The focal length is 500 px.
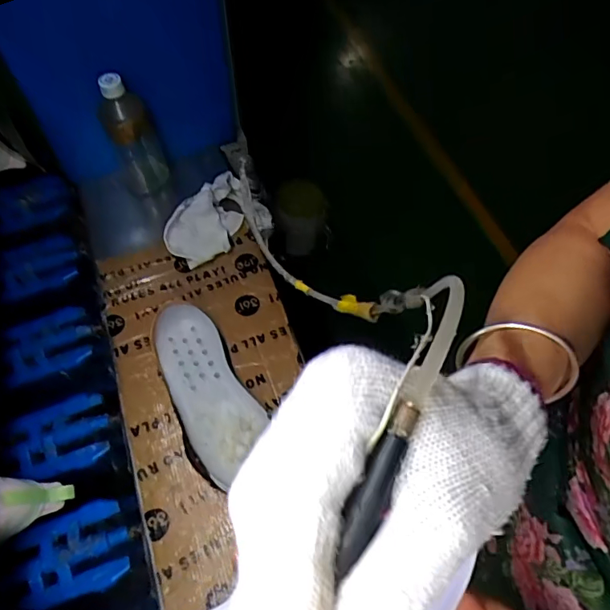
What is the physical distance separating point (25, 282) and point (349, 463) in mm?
695

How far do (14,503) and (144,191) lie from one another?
43.8 centimetres

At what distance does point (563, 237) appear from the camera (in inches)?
12.99

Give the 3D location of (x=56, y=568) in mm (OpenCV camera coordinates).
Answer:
(-269, 285, 537)

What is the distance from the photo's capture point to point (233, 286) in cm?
67.9

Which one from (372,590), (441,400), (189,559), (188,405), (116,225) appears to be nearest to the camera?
(372,590)

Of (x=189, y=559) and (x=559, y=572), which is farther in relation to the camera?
(x=189, y=559)

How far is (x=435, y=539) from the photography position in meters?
0.150

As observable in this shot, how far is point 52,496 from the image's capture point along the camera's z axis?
1.769 feet

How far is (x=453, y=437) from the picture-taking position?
16.9 centimetres

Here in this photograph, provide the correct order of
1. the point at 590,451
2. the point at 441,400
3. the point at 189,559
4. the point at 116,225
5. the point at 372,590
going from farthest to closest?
1. the point at 116,225
2. the point at 189,559
3. the point at 590,451
4. the point at 441,400
5. the point at 372,590

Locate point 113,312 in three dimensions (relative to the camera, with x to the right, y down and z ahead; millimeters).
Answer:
(-248, 10, 643)

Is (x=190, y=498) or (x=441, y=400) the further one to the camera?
(x=190, y=498)

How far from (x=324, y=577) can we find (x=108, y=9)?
0.740 m

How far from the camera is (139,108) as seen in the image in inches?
25.77

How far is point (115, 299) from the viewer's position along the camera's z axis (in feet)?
2.137

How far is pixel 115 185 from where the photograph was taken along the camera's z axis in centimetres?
73.1

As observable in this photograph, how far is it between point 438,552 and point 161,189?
68.7cm

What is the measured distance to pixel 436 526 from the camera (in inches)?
5.97

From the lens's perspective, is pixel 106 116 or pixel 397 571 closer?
pixel 397 571

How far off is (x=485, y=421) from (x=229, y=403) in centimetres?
43.2

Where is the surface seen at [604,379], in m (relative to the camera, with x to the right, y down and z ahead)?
(0.170, 0.042, 0.281)

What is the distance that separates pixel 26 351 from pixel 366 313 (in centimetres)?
47.3
